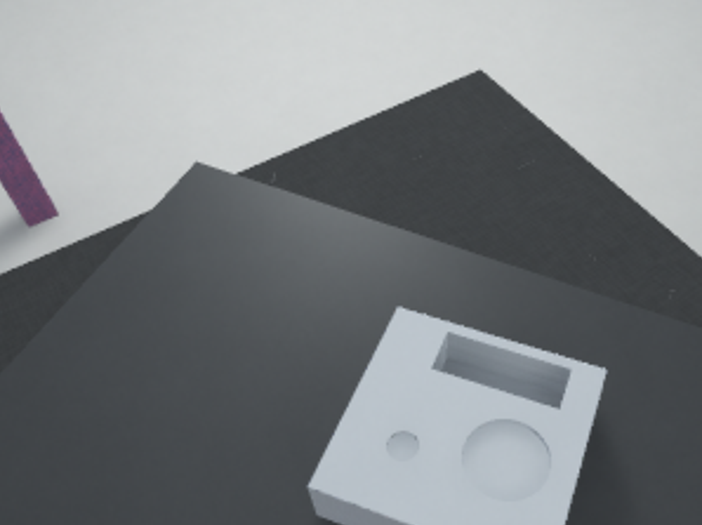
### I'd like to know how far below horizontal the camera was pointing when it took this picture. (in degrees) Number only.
49

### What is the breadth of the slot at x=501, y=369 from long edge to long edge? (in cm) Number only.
3

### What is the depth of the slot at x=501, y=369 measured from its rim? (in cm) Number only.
3

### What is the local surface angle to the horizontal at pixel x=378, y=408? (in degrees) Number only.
0

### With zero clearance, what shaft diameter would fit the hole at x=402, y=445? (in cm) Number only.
2

